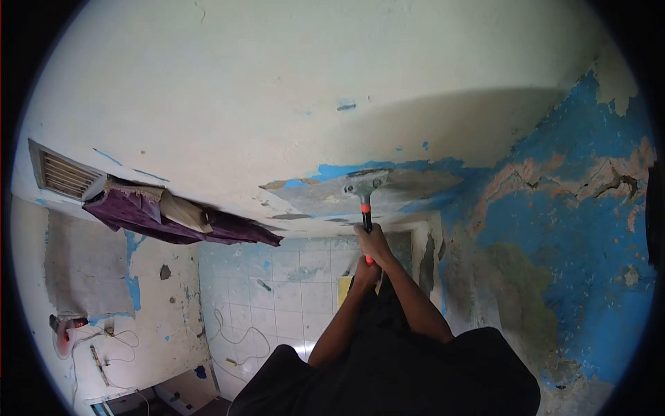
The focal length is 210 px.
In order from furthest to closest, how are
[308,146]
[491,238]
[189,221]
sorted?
[189,221], [491,238], [308,146]

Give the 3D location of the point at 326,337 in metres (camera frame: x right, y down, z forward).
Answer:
(-0.026, 0.289, 0.448)

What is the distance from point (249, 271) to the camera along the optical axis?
205.7 cm

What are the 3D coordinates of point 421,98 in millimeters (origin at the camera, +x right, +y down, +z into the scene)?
(105, -147, 222)

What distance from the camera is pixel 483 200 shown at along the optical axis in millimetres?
462

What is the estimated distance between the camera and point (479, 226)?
492mm

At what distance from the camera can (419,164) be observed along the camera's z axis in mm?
403

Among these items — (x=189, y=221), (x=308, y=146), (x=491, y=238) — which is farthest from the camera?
(x=189, y=221)

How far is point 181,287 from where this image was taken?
185.8 centimetres

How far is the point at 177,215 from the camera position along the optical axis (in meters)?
0.516

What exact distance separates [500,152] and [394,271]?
0.345 metres

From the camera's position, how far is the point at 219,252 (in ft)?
7.241

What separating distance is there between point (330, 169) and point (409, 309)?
0.347m

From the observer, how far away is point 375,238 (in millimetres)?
481

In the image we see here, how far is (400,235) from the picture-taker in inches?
73.12

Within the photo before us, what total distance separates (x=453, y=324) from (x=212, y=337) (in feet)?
8.806

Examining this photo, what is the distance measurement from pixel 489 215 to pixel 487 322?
0.914ft

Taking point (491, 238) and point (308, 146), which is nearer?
point (308, 146)

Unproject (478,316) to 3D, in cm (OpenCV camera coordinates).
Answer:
(40.0, 28.5, 45.8)

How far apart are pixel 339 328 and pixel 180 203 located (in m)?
0.590

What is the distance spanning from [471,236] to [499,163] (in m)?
0.263
